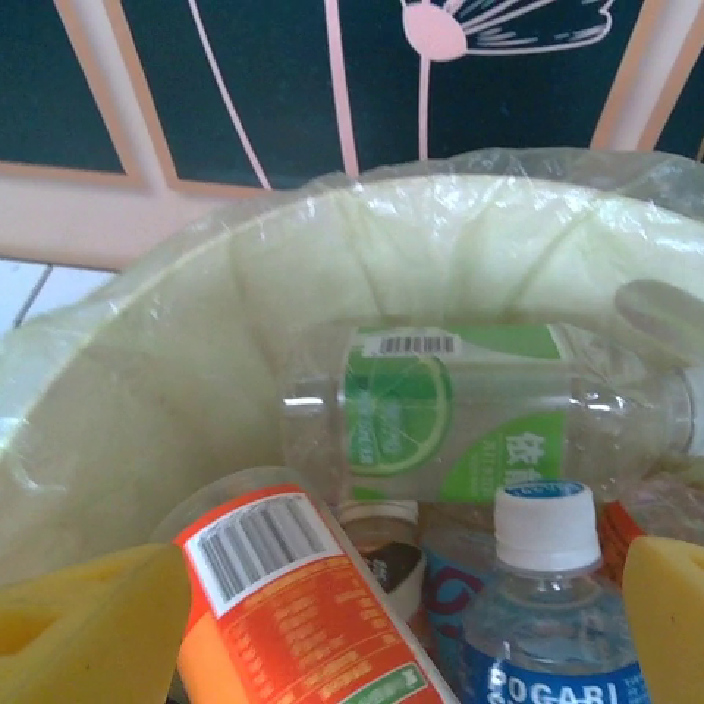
Centering the tool tip on the bottle located at (547, 637) calls for a sideways translation of four centimetres right.
Measured along the approach axis, the fingertips are short of the blue label located at (492, 681) by four centimetres.
To face the bottle located at (547, 637) head-on, the arm should shift in its camera frame down.
Ignoring sideways offset, the bottle located at (547, 637) is ahead of the fingertips along the gripper's pointing direction by four centimetres.
The sideways correction needed to align the end effector with the white cap located at (544, 519) is four centimetres right.
The white cap located at (544, 519) lies ahead of the gripper tips, along the gripper axis, by six centimetres.
Aligning the TCP with the blue label located at (492, 681) requires a shift to the right.
